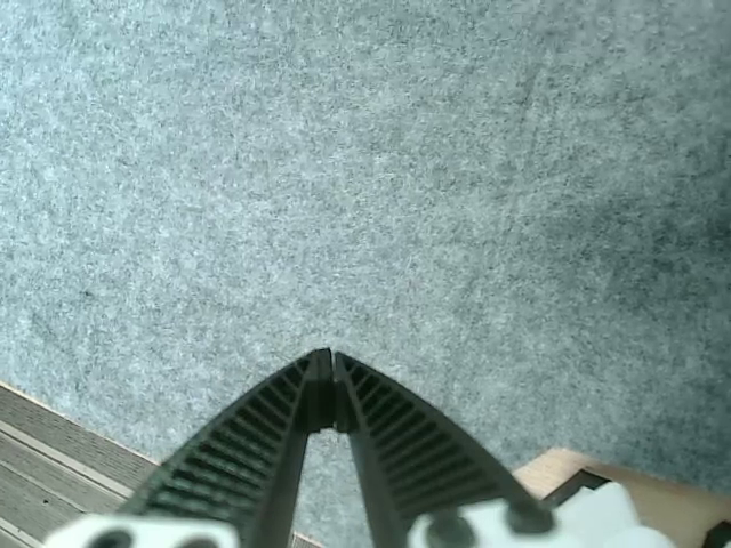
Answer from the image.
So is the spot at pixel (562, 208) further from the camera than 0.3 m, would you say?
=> no
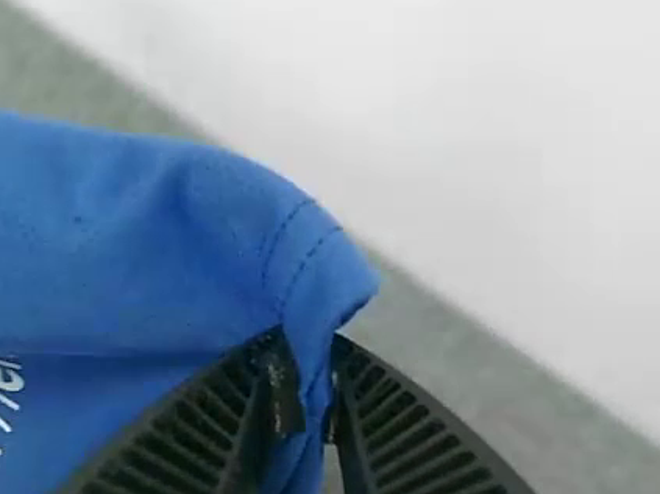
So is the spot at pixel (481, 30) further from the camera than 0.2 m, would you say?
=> yes
